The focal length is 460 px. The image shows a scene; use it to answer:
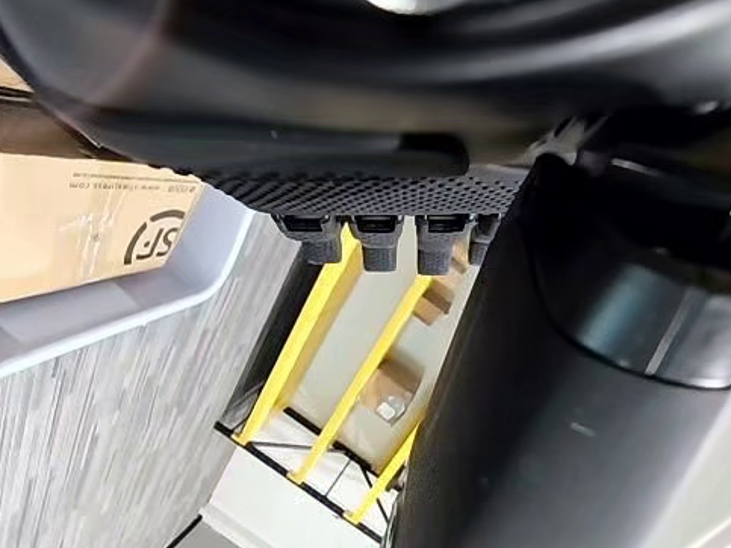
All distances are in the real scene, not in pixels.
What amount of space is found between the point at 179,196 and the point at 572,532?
560mm

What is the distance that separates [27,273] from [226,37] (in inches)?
18.40

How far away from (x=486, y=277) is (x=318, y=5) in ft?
0.12

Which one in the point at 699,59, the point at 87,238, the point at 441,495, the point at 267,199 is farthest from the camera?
the point at 87,238

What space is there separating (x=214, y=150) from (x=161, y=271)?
557mm

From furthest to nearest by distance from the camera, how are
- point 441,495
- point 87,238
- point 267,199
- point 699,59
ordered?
point 87,238, point 267,199, point 441,495, point 699,59

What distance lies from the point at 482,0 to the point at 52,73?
5.0 cm

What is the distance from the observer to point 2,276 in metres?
0.41

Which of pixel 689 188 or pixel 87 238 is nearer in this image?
pixel 689 188

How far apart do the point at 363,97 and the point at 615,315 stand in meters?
0.04

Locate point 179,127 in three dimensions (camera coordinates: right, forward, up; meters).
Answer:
(-0.025, 0.066, 0.019)

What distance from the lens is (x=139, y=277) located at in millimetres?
558

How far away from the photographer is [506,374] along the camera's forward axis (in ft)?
0.19

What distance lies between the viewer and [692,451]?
5.3 centimetres

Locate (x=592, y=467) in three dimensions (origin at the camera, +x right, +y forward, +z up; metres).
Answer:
(0.030, 0.056, -0.025)

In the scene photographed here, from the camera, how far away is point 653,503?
55 millimetres

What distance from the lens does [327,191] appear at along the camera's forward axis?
0.302ft

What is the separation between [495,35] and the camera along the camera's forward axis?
49 millimetres

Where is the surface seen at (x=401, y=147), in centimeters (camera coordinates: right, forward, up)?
(0.5, 6.5, 1.7)

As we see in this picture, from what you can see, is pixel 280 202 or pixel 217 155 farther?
pixel 280 202

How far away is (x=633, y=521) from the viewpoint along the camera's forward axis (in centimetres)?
5.6

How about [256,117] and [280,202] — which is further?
[280,202]

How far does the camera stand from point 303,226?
0.422 ft
